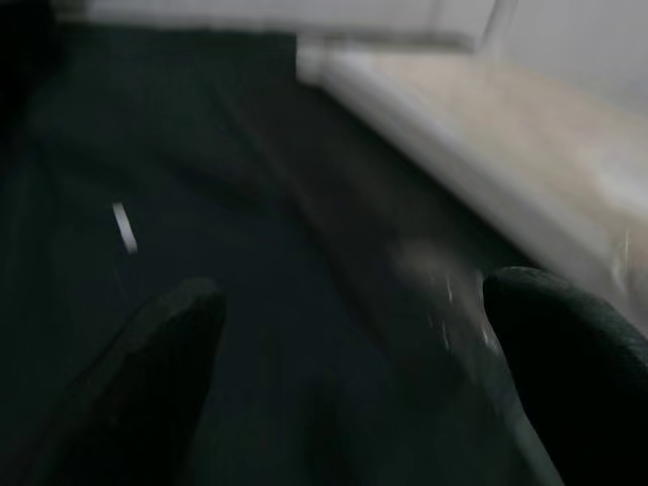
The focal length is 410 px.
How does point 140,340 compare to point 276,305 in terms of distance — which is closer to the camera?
point 140,340

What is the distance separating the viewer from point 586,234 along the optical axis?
292 mm

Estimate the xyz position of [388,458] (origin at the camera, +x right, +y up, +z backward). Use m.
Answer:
(0.024, -0.089, -0.166)

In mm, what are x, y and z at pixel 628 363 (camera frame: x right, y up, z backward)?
(45, -19, -62)

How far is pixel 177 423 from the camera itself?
2.84 inches

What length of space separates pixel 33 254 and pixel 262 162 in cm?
17.2

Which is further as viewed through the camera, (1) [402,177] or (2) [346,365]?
(1) [402,177]

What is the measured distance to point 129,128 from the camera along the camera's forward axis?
345mm

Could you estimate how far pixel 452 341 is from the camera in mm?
219

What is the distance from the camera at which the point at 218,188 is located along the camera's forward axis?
300 millimetres

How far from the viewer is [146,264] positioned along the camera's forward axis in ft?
0.76

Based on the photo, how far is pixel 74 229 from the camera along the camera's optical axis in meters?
0.25

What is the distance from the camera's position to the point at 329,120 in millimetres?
426

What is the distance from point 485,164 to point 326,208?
0.519ft

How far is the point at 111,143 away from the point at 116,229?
0.352 ft

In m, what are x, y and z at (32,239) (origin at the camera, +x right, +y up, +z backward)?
(-0.168, 0.000, -0.232)

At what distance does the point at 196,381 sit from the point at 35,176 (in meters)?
0.27

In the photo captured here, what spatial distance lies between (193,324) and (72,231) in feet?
0.68

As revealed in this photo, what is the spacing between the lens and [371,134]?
418mm

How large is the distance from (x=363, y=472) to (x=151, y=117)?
1.090 feet

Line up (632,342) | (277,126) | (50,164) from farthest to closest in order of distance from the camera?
(277,126), (50,164), (632,342)

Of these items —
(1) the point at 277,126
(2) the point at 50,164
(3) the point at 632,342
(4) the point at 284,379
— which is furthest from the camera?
(1) the point at 277,126

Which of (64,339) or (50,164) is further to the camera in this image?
(50,164)
